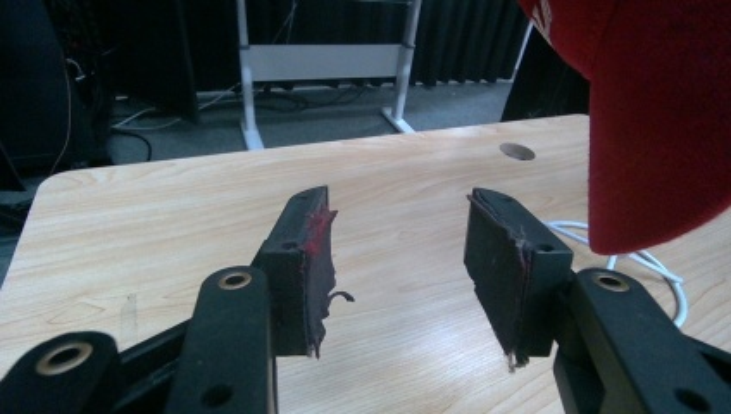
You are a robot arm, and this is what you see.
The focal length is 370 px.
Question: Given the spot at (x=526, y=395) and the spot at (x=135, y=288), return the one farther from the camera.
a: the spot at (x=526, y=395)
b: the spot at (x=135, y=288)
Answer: b: the spot at (x=135, y=288)

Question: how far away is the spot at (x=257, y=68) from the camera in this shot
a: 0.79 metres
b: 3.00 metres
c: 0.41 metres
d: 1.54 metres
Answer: d: 1.54 metres

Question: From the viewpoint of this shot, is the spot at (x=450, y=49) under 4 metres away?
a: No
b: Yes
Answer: b: Yes

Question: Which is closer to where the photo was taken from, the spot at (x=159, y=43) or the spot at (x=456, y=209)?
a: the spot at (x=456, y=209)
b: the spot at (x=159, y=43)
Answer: a: the spot at (x=456, y=209)

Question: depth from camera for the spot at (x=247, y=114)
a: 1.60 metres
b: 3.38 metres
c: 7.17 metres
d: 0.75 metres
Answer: a: 1.60 metres

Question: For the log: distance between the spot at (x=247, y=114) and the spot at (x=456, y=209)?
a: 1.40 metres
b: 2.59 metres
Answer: a: 1.40 metres

